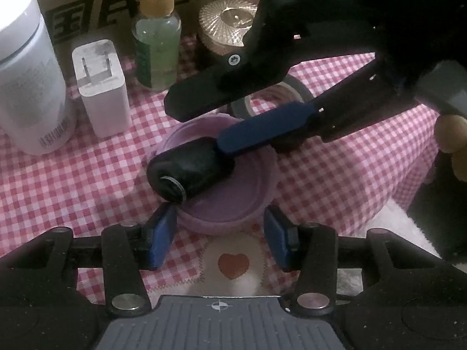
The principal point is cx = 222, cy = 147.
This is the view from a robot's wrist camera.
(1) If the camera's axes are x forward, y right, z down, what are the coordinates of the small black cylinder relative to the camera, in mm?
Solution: (160, -16, 14)
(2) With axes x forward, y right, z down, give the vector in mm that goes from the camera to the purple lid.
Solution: (172, 6, 33)
